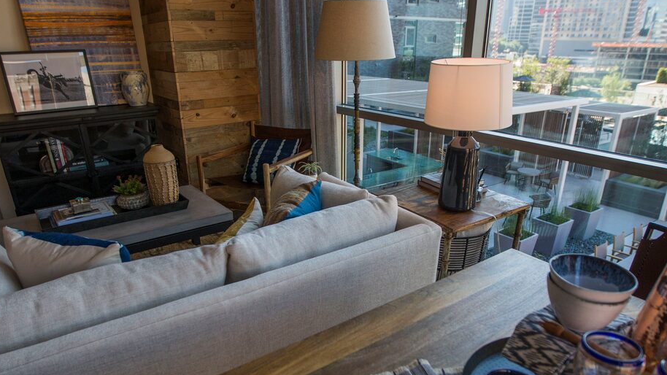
> Depth estimate for the spot at pixel <287, 291>, please.
A: 5.23 m B: 2.64 m C: 10.40 m D: 1.33 m
D
> Estimate how far from the lens the spot at pixel <218, 266> is.
A: 0.63 m B: 1.34 m
B
> Please identify which of the spot at pixel <532, 332> and the spot at pixel <238, 334> is nearest the camera.
A: the spot at pixel <238, 334> B: the spot at pixel <532, 332>
B
> Need depth of the patterned napkin located at <548, 345> from the camera.
A: 0.96 m B: 4.34 m C: 0.45 m D: 2.04 m
A
> How much is the distance from the spot at pixel <287, 291> to the patterned napkin located at <548, 345>?
A: 0.31 m B: 0.61 m C: 0.16 m
B
